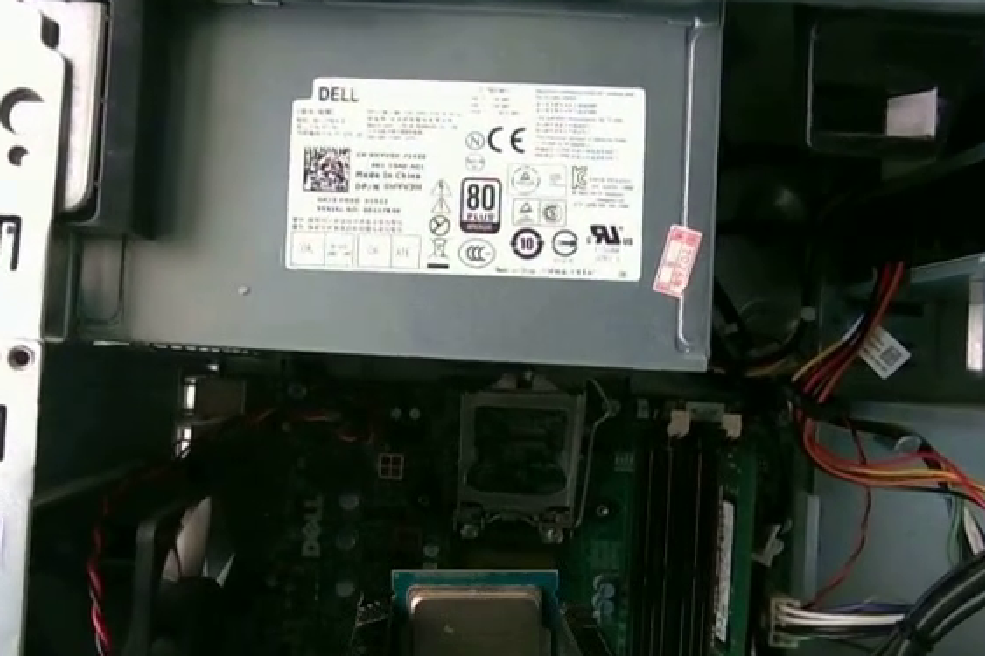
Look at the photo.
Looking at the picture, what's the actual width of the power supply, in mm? 77
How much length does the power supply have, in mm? 122
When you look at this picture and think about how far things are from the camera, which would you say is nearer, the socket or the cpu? cpu
